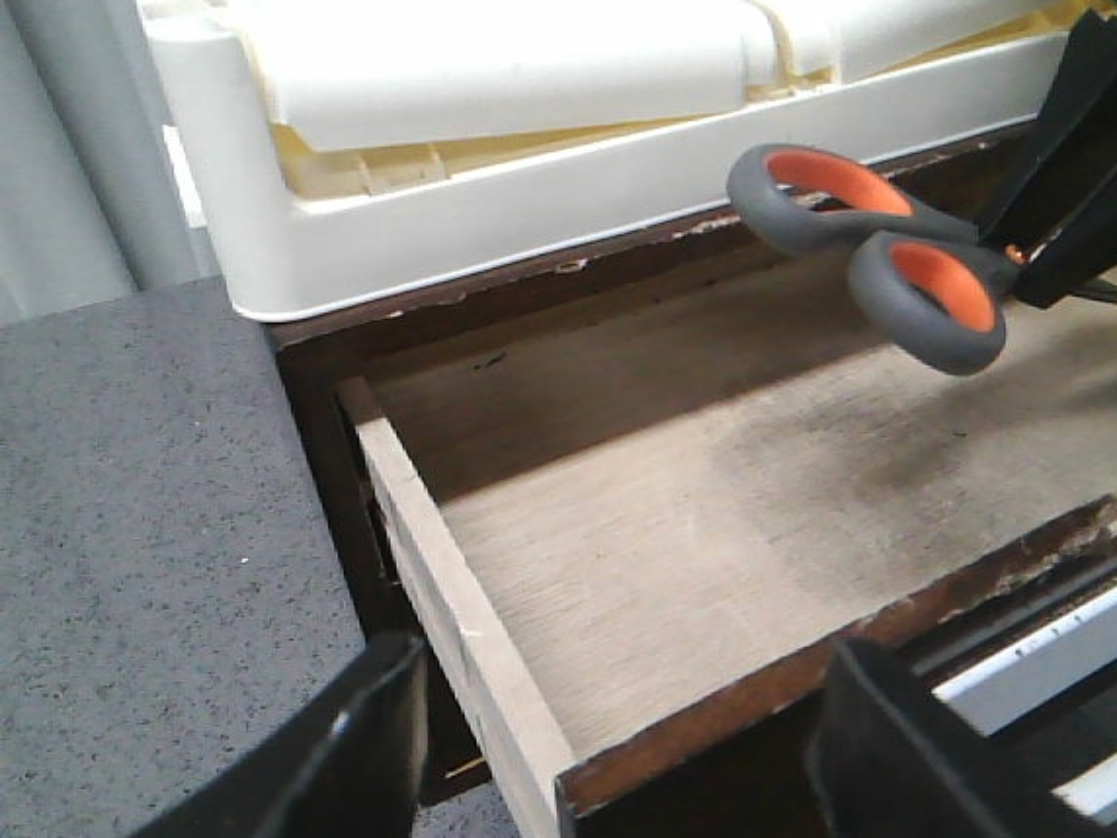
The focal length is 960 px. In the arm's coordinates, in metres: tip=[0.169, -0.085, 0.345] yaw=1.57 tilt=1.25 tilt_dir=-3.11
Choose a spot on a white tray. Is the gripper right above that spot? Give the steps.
White tray: pixel (586, 174)
Going straight down, the gripper lands: below the picture
Error right in the picture: about -0.011 m
Error up in the picture: about 0.185 m
Picture right, in the arm's axes = (cos(yaw), sin(yaw)) = (cos(1.57), sin(1.57)) = (0.001, 1.000)
Picture up, in the arm's axes = (-sin(yaw), cos(yaw)) = (-1.000, 0.001)
Move = error right * picture right + error up * picture up = -0.011 * (0.001, 1.000) + 0.185 * (-1.000, 0.001) = (-0.185, -0.011) m
Target = tip + move = (0.169, -0.085) + (-0.185, -0.011) = (-0.016, -0.096) m
Length of the move = sqrt((-0.185)^2 + (-0.011)^2) = 0.185 m
Lined up (within 0.02 m)? 0.185 >= 0.02, so no
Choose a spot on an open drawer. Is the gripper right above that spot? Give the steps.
Open drawer: pixel (780, 489)
Going straight down, the gripper lands: below the picture
Error right in the picture: about 0.045 m
Error up in the picture: about 0.177 m
Picture right, in the arm's axes = (cos(yaw), sin(yaw)) = (cos(1.57), sin(1.57)) = (0.001, 1.000)
Picture up, in the arm's axes = (-sin(yaw), cos(yaw)) = (-1.000, 0.001)
Move = error right * picture right + error up * picture up = 0.045 * (0.001, 1.000) + 0.177 * (-1.000, 0.001) = (-0.177, 0.045) m
Target = tip + move = (0.169, -0.085) + (-0.177, 0.045) = (-0.008, -0.040) m
Length of the move = sqrt((-0.177)^2 + 0.045^2) = 0.183 m
Lined up (within 0.02 m)? 0.183 >= 0.02, so no
